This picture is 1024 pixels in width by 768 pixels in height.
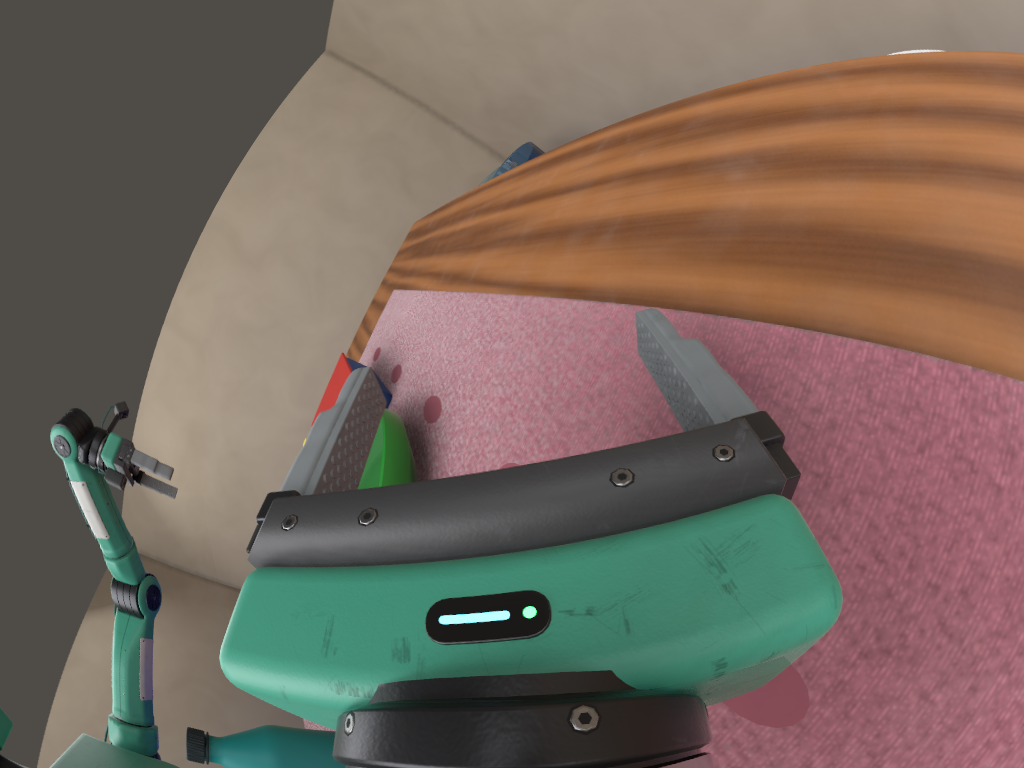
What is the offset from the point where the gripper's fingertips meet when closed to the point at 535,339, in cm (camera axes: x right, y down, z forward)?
(2.0, -2.2, 12.9)

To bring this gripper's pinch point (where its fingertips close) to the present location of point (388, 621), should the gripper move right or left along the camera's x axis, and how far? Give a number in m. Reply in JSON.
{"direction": "left", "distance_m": 0.016}

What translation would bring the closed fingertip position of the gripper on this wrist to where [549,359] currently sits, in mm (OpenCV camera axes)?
(28, -6, 105)

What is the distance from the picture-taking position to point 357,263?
7.798ft

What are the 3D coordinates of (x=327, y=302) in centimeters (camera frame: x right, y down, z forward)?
(-117.3, -51.8, 234.4)

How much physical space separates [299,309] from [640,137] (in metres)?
2.461

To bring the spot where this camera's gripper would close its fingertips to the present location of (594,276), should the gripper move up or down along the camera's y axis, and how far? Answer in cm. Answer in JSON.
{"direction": "up", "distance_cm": 6.5}

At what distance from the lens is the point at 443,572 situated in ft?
0.199

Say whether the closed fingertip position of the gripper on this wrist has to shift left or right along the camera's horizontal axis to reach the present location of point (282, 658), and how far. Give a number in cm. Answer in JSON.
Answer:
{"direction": "left", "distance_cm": 3.5}

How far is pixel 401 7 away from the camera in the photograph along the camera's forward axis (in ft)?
4.424

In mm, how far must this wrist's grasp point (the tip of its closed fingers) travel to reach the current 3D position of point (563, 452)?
83

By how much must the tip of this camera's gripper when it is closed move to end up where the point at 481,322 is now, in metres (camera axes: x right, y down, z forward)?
(-0.026, -0.048, 0.217)

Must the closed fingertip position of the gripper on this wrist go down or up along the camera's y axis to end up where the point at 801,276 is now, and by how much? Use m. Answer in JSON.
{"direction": "up", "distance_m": 0.038}

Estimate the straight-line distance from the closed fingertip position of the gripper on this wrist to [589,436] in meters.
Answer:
0.076

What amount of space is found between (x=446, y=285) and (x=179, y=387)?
249.5 centimetres

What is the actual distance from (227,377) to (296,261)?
0.862 metres

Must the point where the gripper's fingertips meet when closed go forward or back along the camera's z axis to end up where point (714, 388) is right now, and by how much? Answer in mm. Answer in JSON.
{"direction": "back", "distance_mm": 61}

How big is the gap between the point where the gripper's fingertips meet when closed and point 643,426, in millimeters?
77

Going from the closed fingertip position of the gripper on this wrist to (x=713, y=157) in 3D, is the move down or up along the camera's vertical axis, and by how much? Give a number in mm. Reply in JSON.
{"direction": "up", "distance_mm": 140}

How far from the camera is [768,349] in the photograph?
14.6 cm
